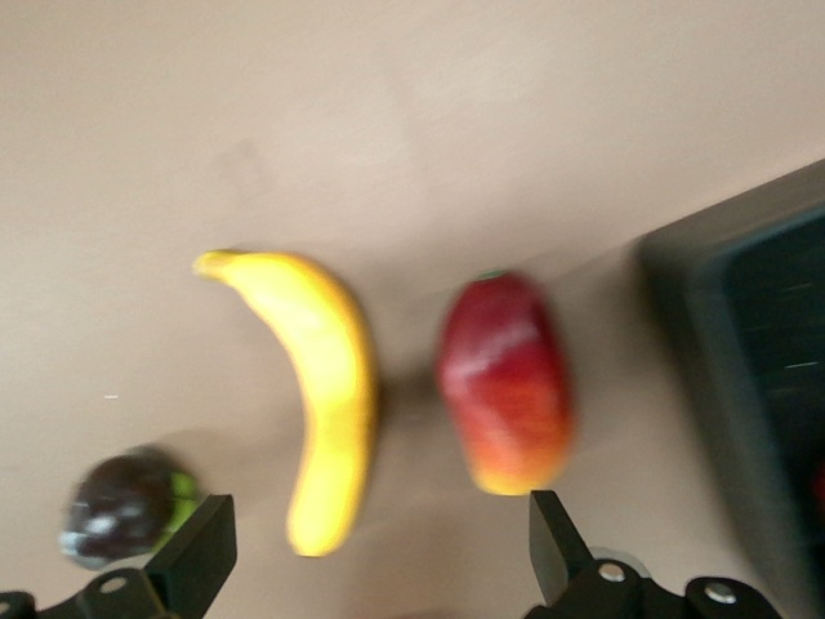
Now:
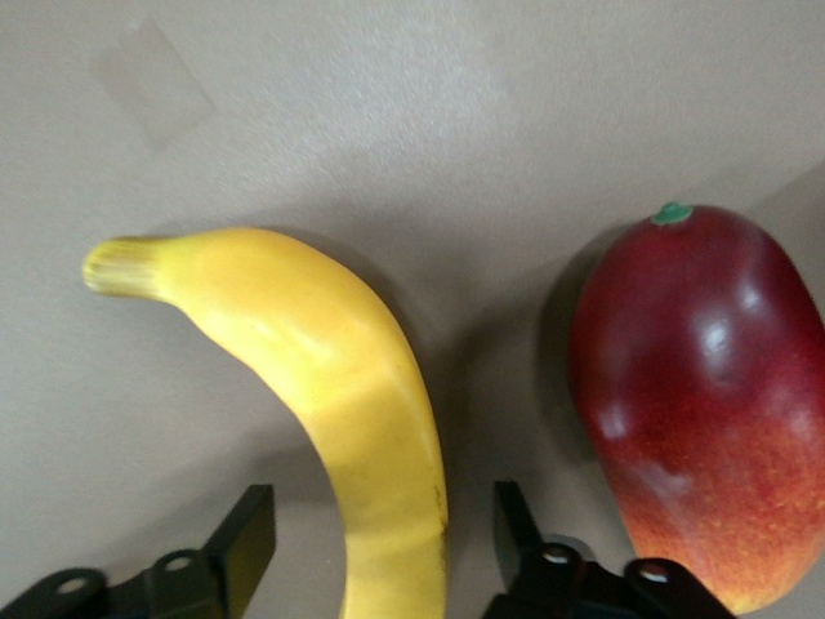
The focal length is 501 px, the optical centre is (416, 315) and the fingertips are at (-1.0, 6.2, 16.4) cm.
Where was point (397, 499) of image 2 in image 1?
[341, 403]
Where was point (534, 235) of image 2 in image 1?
[436, 274]
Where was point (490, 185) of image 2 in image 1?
[417, 243]
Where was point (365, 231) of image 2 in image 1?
[348, 260]
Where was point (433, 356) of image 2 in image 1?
[379, 335]
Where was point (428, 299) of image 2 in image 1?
[379, 303]
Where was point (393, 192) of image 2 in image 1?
[365, 241]
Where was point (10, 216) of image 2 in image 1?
[162, 232]
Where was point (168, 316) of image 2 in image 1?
[231, 294]
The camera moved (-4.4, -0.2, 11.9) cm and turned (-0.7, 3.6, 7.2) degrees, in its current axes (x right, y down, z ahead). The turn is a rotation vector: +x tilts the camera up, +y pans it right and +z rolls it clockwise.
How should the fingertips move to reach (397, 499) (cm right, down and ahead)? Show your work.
In image 1: (341, 403)
Lens distortion: small
With the camera's turn undone = (341, 403) rotated by (0.7, -3.6, -7.2) degrees = (320, 408)
Shift in y = 408 - 499 = -91 px
Pixels from centre = 408 - 315 = 93 px
Depth = (focal length * move down - pixels from centre * move ahead) / shift = (501 * (-0.2) - 93 * 11.9) / (-91) = (-100.2 - 1106.7) / (-91) = -1206.9 / (-91) = 13.3 cm
Right of the camera = (x - centre x) * depth / focal length = (397 - 416) * 13.3 / 501 = -0.5 cm
Down from the camera = (y - centre y) * depth / focal length = (499 - 315) * 13.3 / 501 = 4.9 cm
From the fingertips = (right, down, depth) - fingertips = (-0.5, 4.9, 13.3) - (-1.0, 6.2, 16.4) = (0.5, -1.3, -3.1) cm
If I closed now, would that point be between the fingertips? maybe
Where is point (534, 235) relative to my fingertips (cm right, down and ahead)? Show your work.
In image 1: (436, 274)
Lens distortion: small
With the camera's turn undone = (436, 274) rotated by (0.7, -3.6, -7.2) degrees = (399, 268)
Shift in x = 399 - 534 = -135 px
Pixels from centre = 399 - 416 = -17 px
Depth = (focal length * move right - pixels from centre * move ahead) / shift = (501 * (-4.4) - (-17) * 11.9) / (-135) = (-2204.4 - (-202.3)) / (-135) = -2002.1 / (-135) = 14.8 cm
Right of the camera = (x - centre x) * depth / focal length = (534 - 416) * 14.8 / 501 = 3.5 cm
Down from the camera = (y - centre y) * depth / focal length = (235 - 315) * 14.8 / 501 = -2.4 cm
From the fingertips = (right, down, depth) - fingertips = (3.5, -2.4, 14.8) - (-1.0, 6.2, 16.4) = (4.5, -8.6, -1.6) cm
If I closed now, would that point be between the fingertips? no
